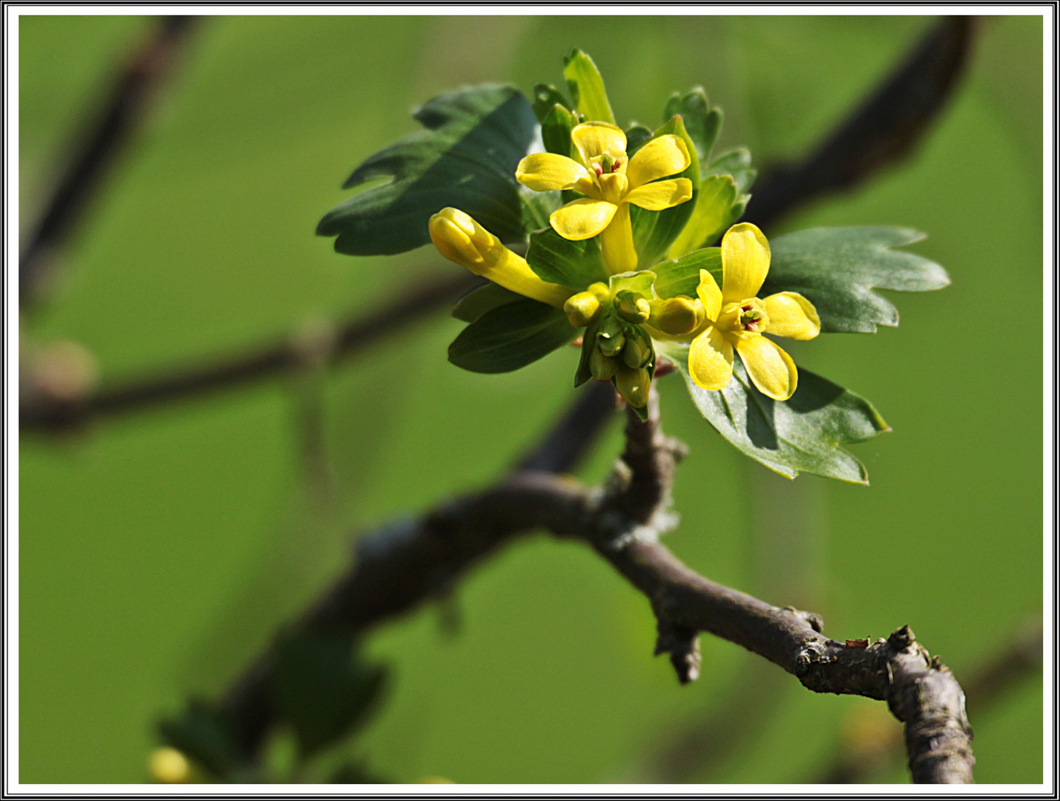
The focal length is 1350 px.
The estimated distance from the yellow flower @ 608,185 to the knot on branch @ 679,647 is 4 centimetres.
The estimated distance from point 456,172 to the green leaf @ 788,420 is 3 centimetres.
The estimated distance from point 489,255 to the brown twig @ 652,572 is 3 centimetres.
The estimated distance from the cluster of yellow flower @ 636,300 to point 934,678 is 4 centimetres.
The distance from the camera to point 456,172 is 11 centimetres.
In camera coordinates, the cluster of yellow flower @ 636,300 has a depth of 10 centimetres.
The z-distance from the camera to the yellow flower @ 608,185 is 10 centimetres.
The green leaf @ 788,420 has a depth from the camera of 11 centimetres.
